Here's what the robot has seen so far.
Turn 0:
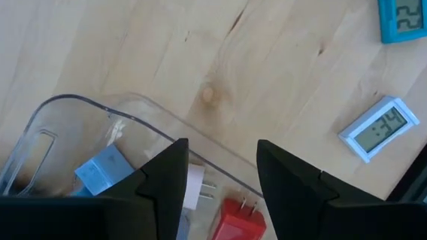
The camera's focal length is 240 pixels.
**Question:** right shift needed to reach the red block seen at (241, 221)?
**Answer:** yep

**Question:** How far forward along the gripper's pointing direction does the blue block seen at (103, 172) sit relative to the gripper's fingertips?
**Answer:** approximately 9.4 cm

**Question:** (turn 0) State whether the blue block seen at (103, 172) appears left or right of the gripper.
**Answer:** left

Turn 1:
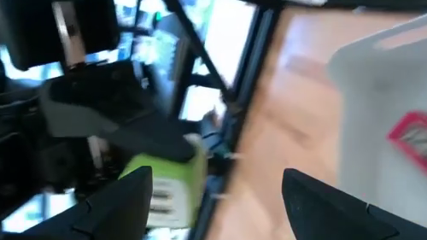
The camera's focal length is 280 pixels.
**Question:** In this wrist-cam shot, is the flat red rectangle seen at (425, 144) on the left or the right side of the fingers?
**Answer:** right

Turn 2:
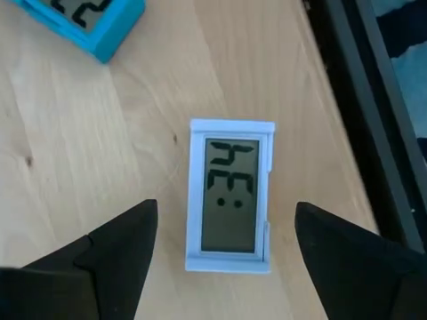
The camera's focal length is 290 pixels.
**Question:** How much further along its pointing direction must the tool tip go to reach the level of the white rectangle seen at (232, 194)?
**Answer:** approximately 1.1 cm

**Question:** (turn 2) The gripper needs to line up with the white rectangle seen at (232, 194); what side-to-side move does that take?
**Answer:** right: 0.4 cm

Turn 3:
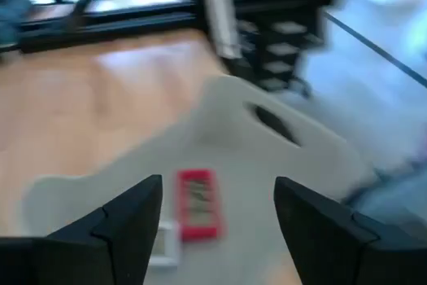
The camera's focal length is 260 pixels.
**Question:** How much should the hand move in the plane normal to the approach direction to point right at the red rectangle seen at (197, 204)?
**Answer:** left: 0.7 cm, down: 7.4 cm

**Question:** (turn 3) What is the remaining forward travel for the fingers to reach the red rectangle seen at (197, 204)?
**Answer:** approximately 9.8 cm

